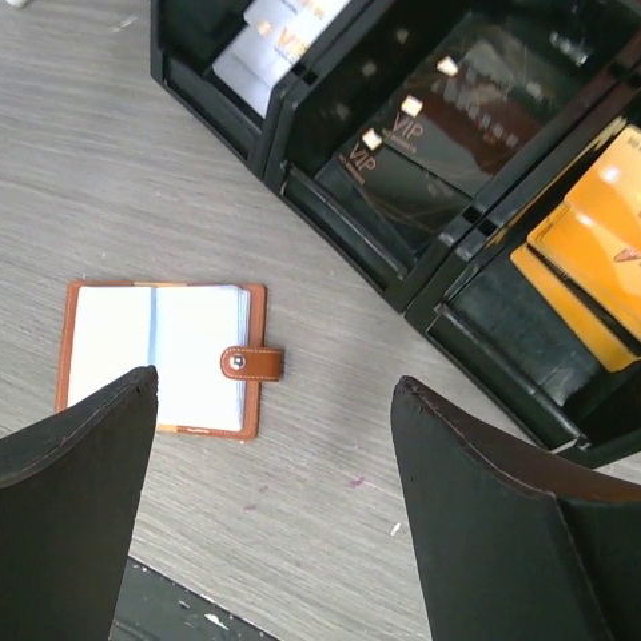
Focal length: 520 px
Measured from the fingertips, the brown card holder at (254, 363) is 178 millimeters away.
